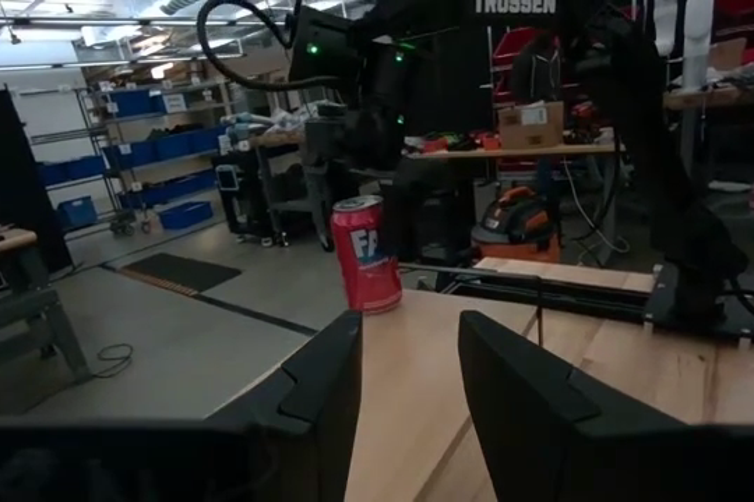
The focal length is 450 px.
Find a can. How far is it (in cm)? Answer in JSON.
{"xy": [367, 265], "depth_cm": 47.4}
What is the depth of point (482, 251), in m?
2.433
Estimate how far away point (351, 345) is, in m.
0.084
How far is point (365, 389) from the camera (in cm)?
37.3
